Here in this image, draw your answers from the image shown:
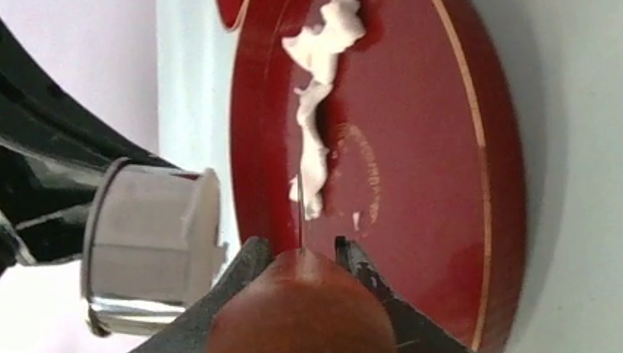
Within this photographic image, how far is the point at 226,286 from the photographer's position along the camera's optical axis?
110mm

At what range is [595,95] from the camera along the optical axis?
0.22m

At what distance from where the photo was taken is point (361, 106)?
0.36 m

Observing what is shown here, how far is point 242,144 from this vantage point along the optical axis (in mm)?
499

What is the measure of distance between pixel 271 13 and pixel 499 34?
0.22 meters

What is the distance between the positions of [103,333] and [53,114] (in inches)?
3.67

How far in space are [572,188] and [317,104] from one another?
0.618ft

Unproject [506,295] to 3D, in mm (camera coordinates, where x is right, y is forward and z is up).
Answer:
(78, 251, -47)

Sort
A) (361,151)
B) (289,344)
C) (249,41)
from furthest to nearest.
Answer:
(249,41)
(361,151)
(289,344)

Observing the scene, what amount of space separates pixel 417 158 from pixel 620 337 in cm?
12.9

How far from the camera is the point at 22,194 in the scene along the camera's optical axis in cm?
26.2

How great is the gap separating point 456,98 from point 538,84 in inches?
1.82

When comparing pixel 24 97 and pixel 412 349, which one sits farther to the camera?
pixel 24 97

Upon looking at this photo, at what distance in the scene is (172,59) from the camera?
0.75 meters

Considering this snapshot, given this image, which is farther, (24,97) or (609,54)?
(24,97)

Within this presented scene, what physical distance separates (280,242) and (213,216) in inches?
10.17

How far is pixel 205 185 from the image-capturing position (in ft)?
0.76

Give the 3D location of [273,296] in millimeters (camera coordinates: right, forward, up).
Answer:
(-4, 73, -14)

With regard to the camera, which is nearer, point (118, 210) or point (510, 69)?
point (118, 210)

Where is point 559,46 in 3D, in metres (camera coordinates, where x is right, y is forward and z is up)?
(0.091, 0.231, 0.048)

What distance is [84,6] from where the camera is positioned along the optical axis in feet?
2.68

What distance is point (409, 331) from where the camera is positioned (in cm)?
9.0

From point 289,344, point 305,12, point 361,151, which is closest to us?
point 289,344
